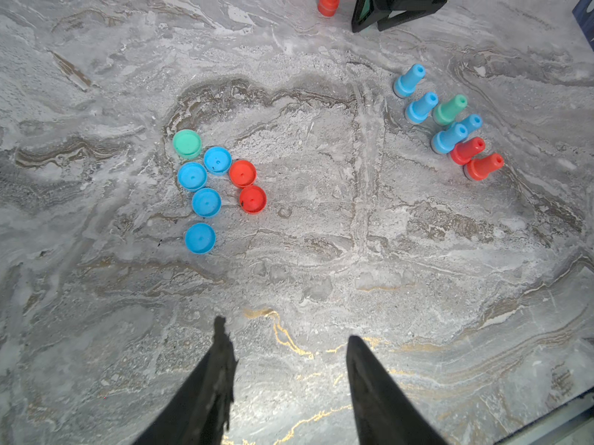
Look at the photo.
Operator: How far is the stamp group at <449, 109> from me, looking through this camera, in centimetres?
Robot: 30.5 cm
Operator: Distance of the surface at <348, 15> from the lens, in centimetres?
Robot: 33.0 cm
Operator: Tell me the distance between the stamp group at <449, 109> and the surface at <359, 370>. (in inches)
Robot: 12.9 in
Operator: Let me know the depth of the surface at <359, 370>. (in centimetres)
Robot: 8.1 cm
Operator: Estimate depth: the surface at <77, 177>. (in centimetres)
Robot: 21.1 cm
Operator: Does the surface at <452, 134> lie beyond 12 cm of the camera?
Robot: yes
